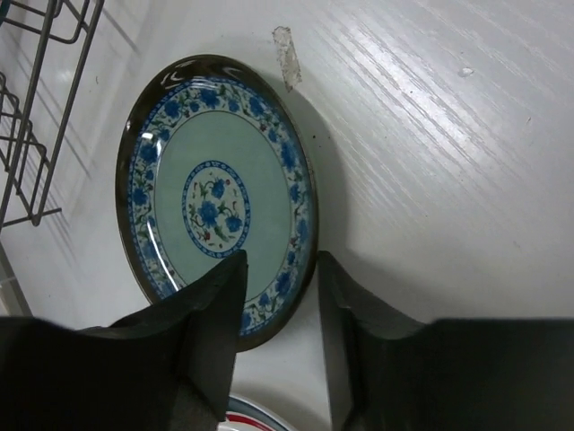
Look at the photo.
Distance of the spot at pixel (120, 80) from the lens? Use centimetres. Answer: 24.0
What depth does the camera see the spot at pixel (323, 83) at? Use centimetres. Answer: 15.3
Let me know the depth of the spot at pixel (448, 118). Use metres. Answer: 0.126
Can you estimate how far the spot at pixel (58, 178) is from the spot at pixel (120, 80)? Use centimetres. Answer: 12.8
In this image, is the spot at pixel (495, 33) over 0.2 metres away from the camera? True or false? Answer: False.
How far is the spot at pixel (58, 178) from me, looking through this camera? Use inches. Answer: 12.2
